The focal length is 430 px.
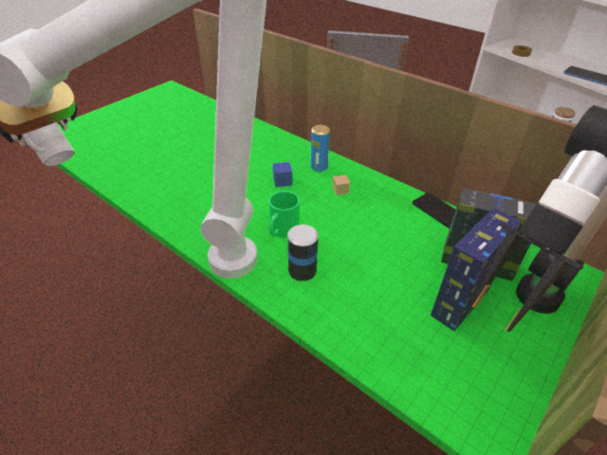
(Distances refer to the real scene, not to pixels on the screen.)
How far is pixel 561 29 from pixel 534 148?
83.2 cm

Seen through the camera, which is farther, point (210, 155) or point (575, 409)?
point (210, 155)

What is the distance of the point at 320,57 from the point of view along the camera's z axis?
144.1cm

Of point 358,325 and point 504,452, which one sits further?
point 358,325

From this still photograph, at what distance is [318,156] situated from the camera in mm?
1269

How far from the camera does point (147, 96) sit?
167.3cm

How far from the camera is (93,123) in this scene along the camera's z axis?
1.512m

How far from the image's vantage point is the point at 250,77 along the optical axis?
68.9 centimetres

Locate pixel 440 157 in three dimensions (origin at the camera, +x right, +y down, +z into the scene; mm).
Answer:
(425, -216, 1342)

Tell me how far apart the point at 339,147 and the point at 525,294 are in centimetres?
87.4

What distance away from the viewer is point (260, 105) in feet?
5.781

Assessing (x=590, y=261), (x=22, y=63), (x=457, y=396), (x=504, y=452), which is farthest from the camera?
(x=590, y=261)

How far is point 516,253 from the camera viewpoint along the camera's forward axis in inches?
37.10

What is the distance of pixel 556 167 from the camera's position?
1131 millimetres

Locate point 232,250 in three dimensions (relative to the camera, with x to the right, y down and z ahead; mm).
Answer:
(-157, 52, 964)

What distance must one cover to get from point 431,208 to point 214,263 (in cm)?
59.6

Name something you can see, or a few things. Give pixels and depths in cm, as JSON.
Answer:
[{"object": "can", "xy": [320, 148], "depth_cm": 124.9}, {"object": "box", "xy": [469, 268], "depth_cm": 78.0}, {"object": "phone", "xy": [435, 209], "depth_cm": 117.2}]

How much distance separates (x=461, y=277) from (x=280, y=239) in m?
0.458
